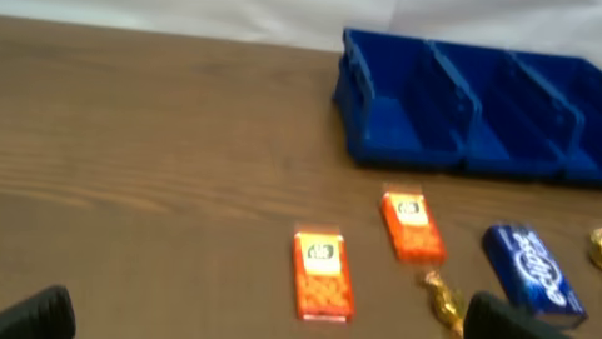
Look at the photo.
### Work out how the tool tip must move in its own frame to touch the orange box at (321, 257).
Shift 3.3 cm to the right, 11.6 cm down and 16.5 cm forward.

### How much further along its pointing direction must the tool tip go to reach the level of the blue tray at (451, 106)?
Estimated 31.5 cm.

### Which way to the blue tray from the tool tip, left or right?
right

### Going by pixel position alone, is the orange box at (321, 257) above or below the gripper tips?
In the 2D image, the orange box at (321, 257) is above the gripper tips.

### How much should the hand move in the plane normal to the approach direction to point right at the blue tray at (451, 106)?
To center the blue tray at (451, 106) on the tool axis, the gripper moves 16.4 cm to the right and 5.0 cm down.

